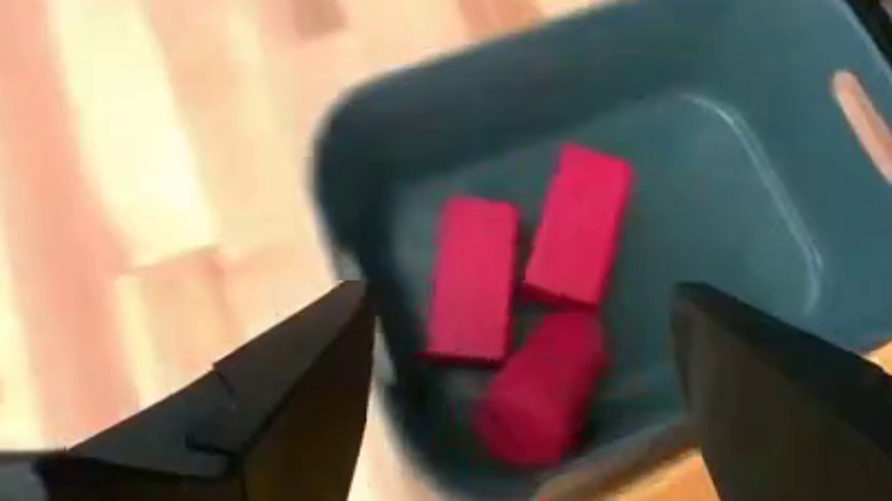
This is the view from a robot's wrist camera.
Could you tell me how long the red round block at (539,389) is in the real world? 2.4 inches
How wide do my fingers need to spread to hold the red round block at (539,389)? 1.3 inches
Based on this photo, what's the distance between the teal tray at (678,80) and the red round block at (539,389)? 6.3 inches
